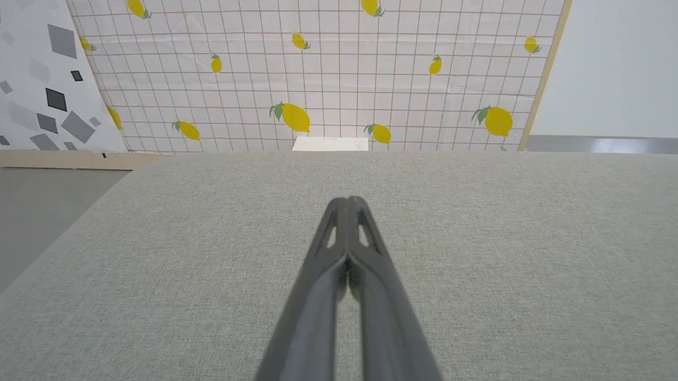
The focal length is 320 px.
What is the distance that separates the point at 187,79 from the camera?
2.868ft

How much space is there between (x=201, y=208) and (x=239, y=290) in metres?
0.132

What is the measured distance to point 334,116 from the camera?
3.029 ft

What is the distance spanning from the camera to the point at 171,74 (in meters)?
0.867

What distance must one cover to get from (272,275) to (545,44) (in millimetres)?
893

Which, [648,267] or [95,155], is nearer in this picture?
[648,267]

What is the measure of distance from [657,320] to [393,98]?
2.484 ft

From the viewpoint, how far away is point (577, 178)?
0.368 metres

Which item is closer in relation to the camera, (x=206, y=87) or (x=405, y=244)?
(x=405, y=244)

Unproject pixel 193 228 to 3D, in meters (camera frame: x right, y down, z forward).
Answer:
(-0.146, 0.037, 0.314)

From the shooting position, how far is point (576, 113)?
41.84 inches

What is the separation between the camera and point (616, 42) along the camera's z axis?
3.048 feet

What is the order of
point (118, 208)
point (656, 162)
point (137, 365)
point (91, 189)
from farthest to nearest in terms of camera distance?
point (91, 189) → point (656, 162) → point (118, 208) → point (137, 365)

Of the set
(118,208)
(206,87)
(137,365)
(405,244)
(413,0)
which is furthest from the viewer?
(206,87)

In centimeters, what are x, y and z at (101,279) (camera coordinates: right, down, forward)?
(-20.8, 7.8, 26.9)

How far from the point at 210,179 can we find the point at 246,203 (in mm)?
84

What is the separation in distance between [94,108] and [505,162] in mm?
1110

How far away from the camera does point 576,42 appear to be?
0.935 meters

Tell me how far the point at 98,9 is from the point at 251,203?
0.831 meters

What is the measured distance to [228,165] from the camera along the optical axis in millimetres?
421

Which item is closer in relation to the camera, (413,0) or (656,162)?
(656,162)

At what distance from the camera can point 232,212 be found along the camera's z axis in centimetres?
33.1

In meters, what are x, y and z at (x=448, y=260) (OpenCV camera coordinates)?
(0.090, 0.058, 0.265)
